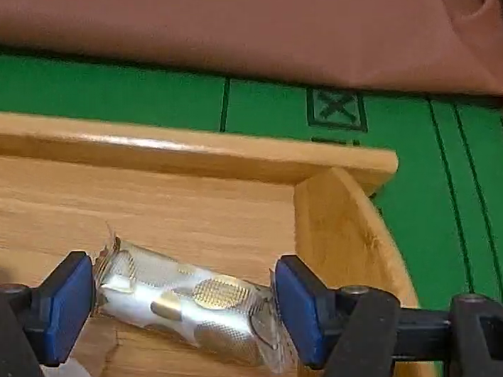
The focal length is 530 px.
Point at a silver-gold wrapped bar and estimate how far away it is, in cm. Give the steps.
Position in the image: (192, 309)
Endpoints: (188, 342), (211, 270)
Apparent span = sqrt((211 - 188)^2 + (342 - 270)^2) = 76 px
Actual span ≈ 2.1 cm
Depth = focal length * actual span / apparent span = 530 * 2.1 / 76 = 14.6 cm
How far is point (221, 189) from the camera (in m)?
0.220
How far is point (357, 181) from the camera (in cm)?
21.4
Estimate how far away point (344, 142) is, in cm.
25.7
